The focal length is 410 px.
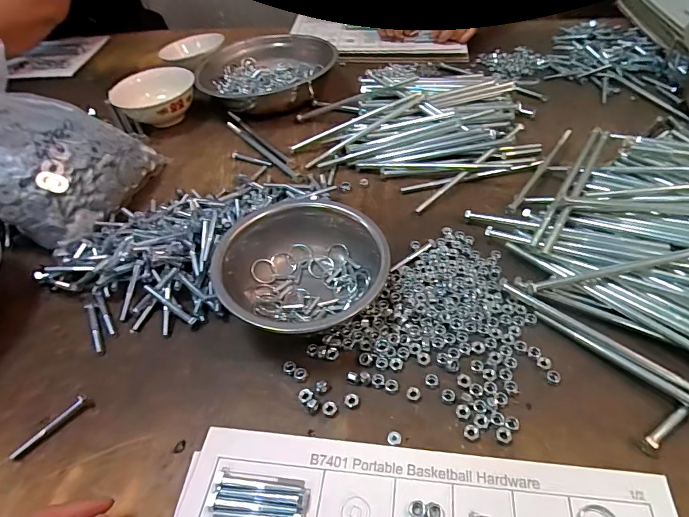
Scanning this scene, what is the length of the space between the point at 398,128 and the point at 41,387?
1.857ft

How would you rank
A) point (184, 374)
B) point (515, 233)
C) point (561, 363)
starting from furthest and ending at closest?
point (515, 233) → point (184, 374) → point (561, 363)

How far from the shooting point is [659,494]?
30.2 cm

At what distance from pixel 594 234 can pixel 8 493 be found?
24.89 inches

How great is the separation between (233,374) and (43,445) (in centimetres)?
17.3

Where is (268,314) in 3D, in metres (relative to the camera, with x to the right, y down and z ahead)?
(-0.078, 0.059, 0.440)

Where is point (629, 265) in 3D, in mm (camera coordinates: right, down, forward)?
(304, 7, 420)

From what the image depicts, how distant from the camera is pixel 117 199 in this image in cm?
60.6

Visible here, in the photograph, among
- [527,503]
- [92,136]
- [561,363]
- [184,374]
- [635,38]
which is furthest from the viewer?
[635,38]

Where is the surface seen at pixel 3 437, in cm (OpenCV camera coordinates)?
(-31.5, 16.7, 40.9)

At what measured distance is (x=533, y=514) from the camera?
0.306m

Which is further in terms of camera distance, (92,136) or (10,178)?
(92,136)

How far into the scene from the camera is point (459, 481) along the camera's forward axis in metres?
0.329

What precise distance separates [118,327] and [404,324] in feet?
1.046

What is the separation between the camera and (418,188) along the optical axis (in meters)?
0.603

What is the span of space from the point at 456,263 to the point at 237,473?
0.314 m

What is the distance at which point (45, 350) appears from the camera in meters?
0.476

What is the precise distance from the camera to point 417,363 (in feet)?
1.342

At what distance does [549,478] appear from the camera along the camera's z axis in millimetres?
323

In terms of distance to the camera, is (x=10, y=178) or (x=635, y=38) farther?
(x=635, y=38)

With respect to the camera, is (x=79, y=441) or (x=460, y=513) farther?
(x=79, y=441)

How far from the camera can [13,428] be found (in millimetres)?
416

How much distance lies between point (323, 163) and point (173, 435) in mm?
431
